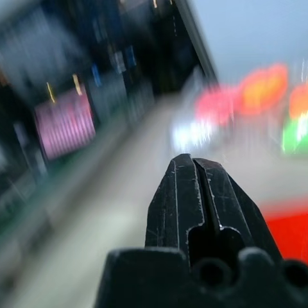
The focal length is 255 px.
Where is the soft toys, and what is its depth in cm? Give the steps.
Position in the image: (262, 91)
Opposite edges: (237, 102), (287, 76)
Apparent size = √((287 - 237)² + (102 - 76)²) = 56 px
Real size ≈ 10.1 cm
Depth = focal length × real size / apparent size = 255 × 10.1 / 56 = 46.0 cm
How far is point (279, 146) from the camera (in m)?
0.36
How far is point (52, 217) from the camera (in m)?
0.44
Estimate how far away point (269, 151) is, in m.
0.36
